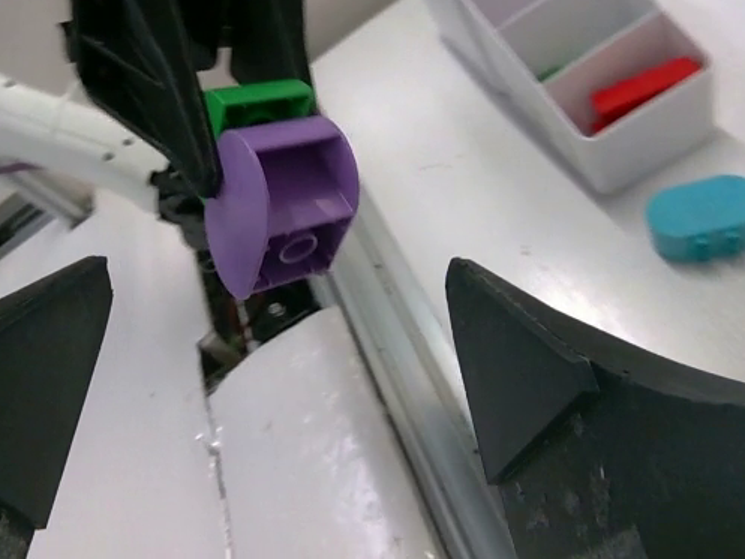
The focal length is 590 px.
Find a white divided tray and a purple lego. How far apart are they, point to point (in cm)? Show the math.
White divided tray: pixel (528, 15), depth ~ 42.1 cm
Purple lego: pixel (281, 213), depth ~ 16.9 cm
Offset in the image plane ~ 21.7 cm
Depth offset = 42.1 - 16.9 = 25.2 cm
Straight-line distance = sqrt(offset in the image plane**2 + depth offset**2) = sqrt(21.7**2 + 25.2**2) = 33.3 cm
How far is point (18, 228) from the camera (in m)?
0.928
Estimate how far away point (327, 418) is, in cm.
44.5
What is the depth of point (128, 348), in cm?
62.2
